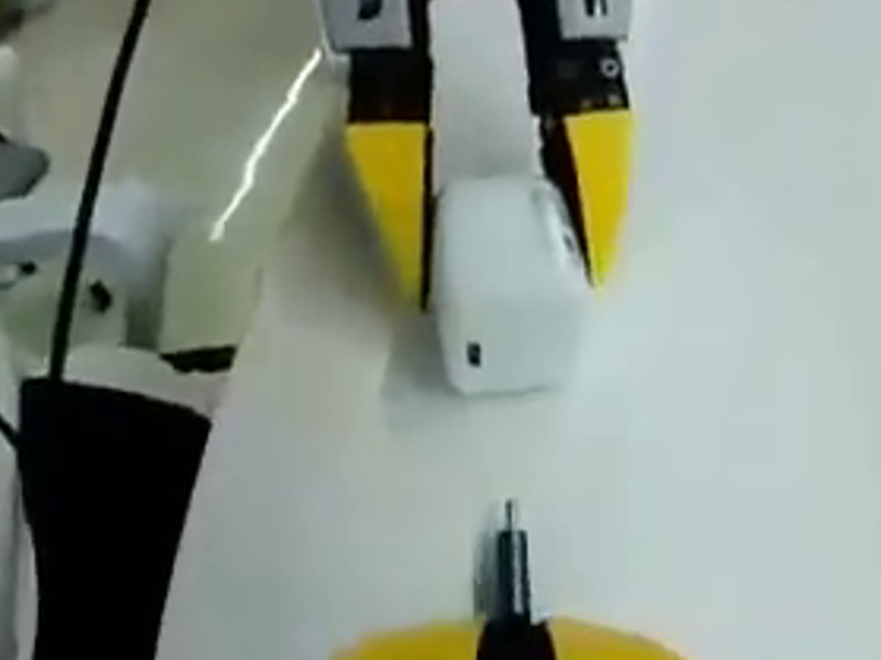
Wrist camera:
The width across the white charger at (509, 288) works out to three centimetres.
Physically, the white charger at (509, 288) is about five centimetres in length.
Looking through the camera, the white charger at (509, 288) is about fifteen centimetres away.
